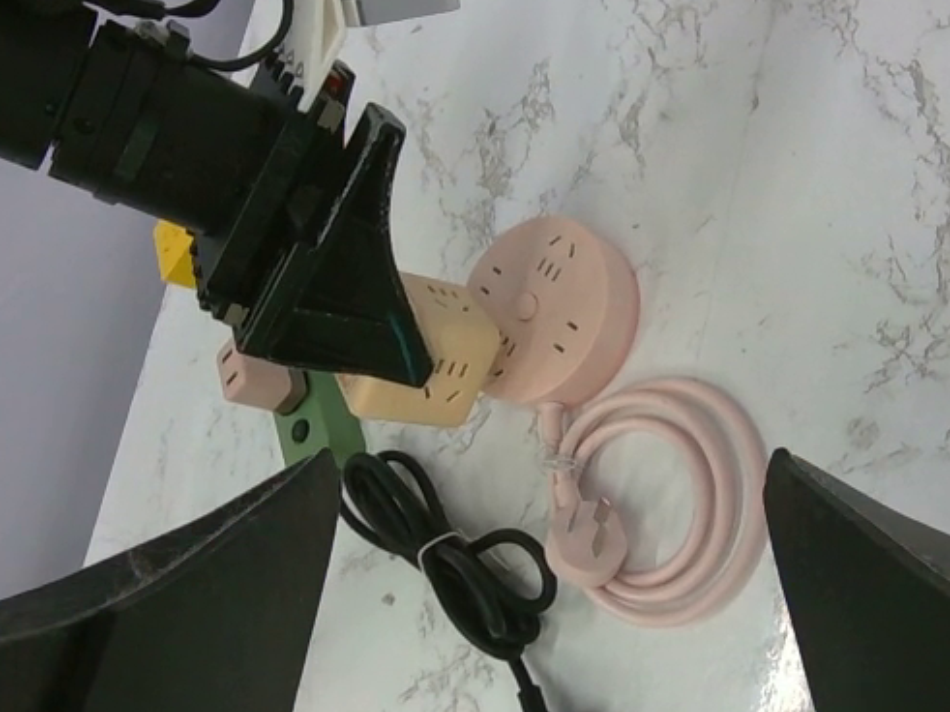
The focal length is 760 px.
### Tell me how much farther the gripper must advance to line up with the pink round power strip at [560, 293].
Approx. 19.3cm.

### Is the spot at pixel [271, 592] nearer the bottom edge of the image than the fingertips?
Yes.

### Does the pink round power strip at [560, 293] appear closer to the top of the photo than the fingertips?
Yes.

